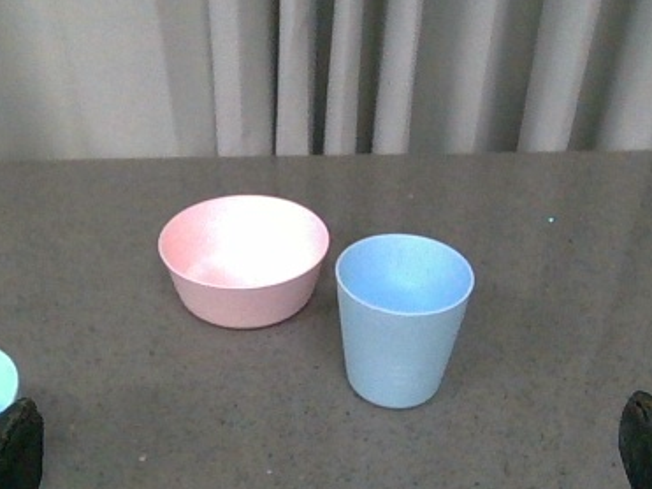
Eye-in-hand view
width (the pink bowl) ... 0.11 m
measured depth of the pink bowl ... 0.55 m
